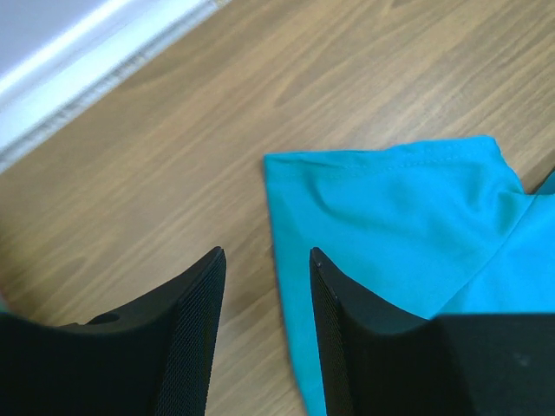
**Question:** I'm wondering how far the spot at pixel [147, 321] is from the spot at pixel [349, 336]. Report lengths in cm. A rough figure will do. Return JSON.
**Answer:** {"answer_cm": 4}

**Question:** Does the spot at pixel [148, 337] or the sleeve at pixel [391, 217] sit farther from the camera? Return JSON.
**Answer:** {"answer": "sleeve at pixel [391, 217]"}

**Question:** Would the spot at pixel [147, 321] be farther from the viewpoint than the spot at pixel [493, 271]? Return JSON.
**Answer:** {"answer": false}

**Question:** Say the depth of the spot at pixel [309, 289]. Report lengths in cm. A rough figure will do. Return JSON.
**Answer:** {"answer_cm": 20}

